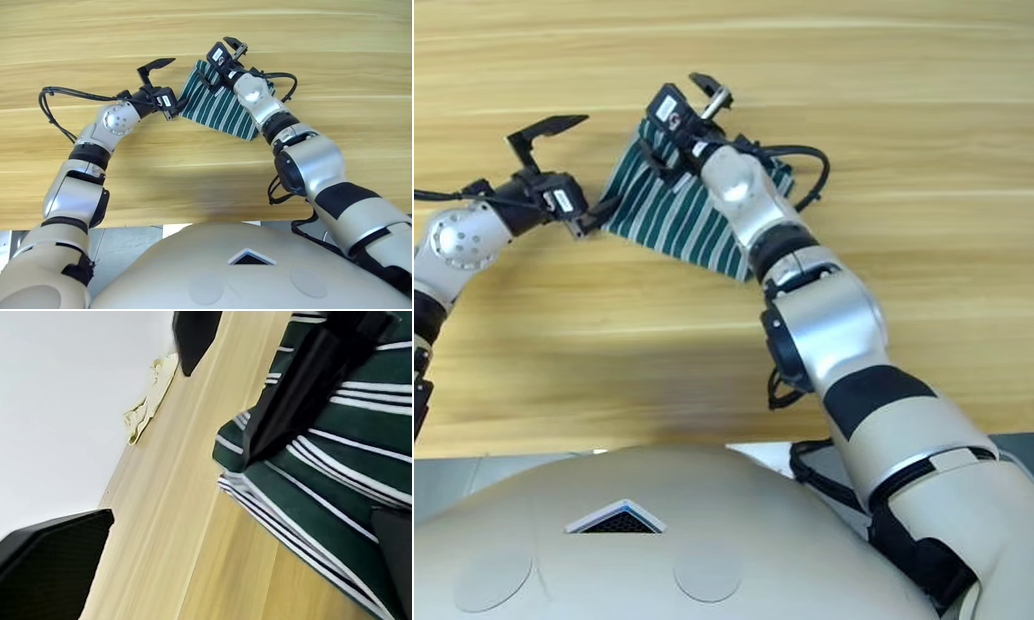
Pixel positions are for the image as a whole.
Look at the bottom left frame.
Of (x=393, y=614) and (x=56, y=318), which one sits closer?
(x=393, y=614)

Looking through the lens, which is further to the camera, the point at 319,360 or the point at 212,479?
the point at 212,479

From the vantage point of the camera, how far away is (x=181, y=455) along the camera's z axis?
0.326 meters

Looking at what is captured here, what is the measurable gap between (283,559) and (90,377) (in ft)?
2.217

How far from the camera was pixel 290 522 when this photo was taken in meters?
0.126

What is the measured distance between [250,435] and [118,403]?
2.017 feet

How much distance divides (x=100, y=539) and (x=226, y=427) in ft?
0.411

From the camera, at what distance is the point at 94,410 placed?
679 mm

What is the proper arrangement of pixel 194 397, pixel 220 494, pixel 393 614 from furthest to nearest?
pixel 194 397, pixel 220 494, pixel 393 614

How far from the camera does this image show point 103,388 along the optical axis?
69.0 centimetres

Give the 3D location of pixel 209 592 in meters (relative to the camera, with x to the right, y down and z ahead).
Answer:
(0.002, 0.081, 0.168)

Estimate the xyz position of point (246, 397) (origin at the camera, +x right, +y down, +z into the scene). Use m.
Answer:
(0.036, -0.060, 0.241)

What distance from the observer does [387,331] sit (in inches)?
4.77

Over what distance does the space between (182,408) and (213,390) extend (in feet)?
0.302

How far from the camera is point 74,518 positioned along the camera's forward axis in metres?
0.079

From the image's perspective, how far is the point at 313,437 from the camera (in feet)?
0.449

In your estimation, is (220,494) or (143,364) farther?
(143,364)

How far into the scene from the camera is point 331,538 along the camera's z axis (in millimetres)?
107

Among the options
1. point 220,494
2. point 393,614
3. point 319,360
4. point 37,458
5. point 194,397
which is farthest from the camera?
point 37,458

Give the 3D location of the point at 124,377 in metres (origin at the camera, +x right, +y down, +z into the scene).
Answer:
(-0.202, -0.216, 0.713)

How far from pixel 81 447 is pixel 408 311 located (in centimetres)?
66.2

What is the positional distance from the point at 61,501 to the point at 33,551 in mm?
641

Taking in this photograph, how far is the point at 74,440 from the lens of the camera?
0.655 metres
